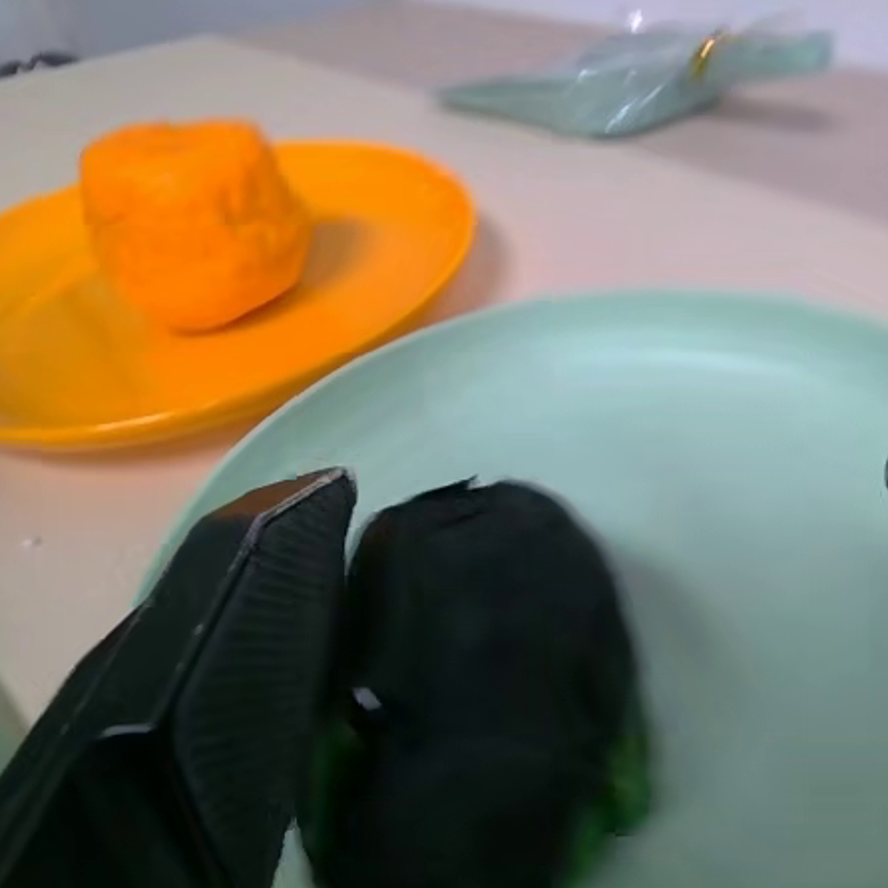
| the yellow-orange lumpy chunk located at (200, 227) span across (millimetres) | 61 |
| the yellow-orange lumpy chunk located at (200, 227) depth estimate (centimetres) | 23.5 |
